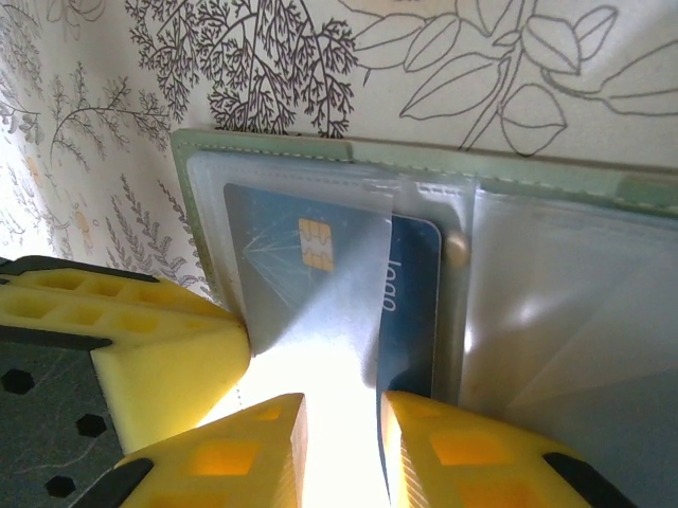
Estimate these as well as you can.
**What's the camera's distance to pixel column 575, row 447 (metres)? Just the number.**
0.070

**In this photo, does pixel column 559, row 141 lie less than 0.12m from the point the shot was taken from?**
Yes.

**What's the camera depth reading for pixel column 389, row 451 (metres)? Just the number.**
0.085

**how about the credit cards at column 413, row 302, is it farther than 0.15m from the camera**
No.

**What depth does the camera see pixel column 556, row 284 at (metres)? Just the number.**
0.062

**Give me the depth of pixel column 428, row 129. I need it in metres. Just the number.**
0.069

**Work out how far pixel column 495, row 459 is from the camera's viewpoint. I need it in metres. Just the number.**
0.064

